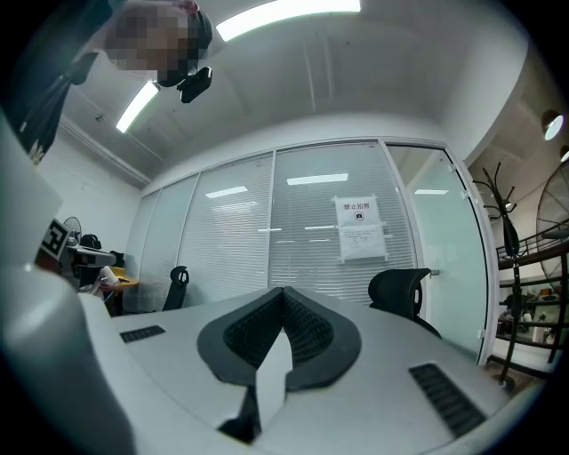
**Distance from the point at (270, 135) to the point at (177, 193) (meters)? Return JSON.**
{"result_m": 1.521}

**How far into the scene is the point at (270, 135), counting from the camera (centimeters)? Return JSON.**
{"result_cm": 143.8}

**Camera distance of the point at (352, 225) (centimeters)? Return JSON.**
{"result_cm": 87.1}

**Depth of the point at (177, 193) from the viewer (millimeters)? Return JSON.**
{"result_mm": 1609}

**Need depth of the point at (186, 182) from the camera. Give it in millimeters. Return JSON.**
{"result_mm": 1627}

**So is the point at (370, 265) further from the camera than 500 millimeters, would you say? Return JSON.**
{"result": true}

